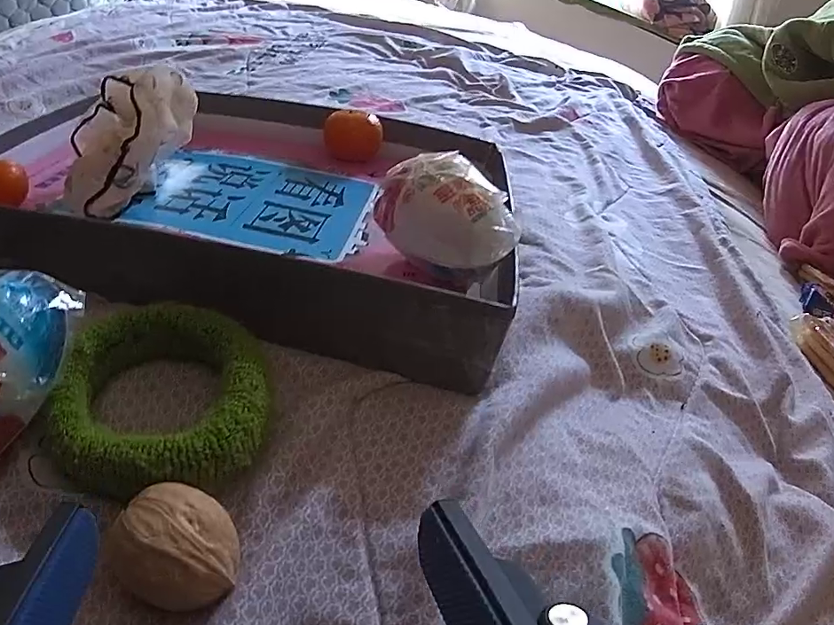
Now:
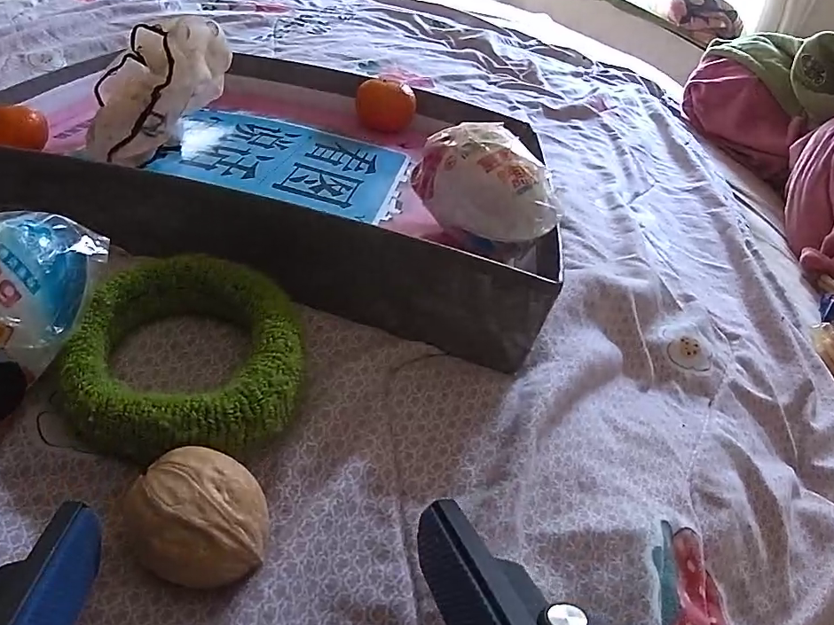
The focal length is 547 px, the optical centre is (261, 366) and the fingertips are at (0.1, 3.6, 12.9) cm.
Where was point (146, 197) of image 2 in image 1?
[121, 247]
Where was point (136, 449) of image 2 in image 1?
[117, 487]
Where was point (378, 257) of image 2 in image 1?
[339, 294]
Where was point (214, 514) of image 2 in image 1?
[186, 544]
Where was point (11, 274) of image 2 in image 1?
out of view
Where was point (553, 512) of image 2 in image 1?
[513, 526]
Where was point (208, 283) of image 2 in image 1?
[180, 328]
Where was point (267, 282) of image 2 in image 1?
[234, 325]
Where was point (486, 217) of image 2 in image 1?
[444, 246]
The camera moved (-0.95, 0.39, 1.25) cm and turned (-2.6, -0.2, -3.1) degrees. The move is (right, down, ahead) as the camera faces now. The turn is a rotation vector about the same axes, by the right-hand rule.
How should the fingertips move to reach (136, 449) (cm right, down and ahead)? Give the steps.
In image 1: (117, 487)
Lens distortion: too large to triangulate
Estimated depth ~ 13.7 cm
Right of the camera = (x - centre x) * depth / focal length = (136 - 261) * 13.7 / 547 = -3.1 cm
Down from the camera = (y - centre y) * depth / focal length = (449 - 366) * 13.7 / 547 = 2.1 cm
Offset = (right, down, depth) - fingertips = (-3.1, 2.1, 13.7) - (0.1, 3.6, 12.9) = (-3.2, -1.5, 0.8) cm
Is that point where the fingertips would close? maybe
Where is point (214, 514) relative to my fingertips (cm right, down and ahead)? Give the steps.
In image 1: (186, 544)
Lens distortion: small
Without the rotation = (186, 544) rotated by (2.6, 0.2, 3.1) degrees = (180, 513)
Parallax in x = 180 - 214 = -34 px
Pixels from centre = 180 - 261 = -81 px
Depth = (focal length * move right - pixels from centre * move ahead) / parallax = (547 * (-0.95) - (-81) * 1.25) / (-34) = (-519.65 - (-101.25)) / (-34) = -418.4 / (-34) = 12.3 cm
Right of the camera = (x - centre x) * depth / focal length = (214 - 261) * 12.3 / 547 = -1.1 cm
Down from the camera = (y - centre y) * depth / focal length = (514 - 366) * 12.3 / 547 = 3.3 cm
Offset = (right, down, depth) - fingertips = (-1.1, 3.3, 12.3) - (0.1, 3.6, 12.9) = (-1.2, -0.3, -0.6) cm
Is that point where the fingertips would close? yes
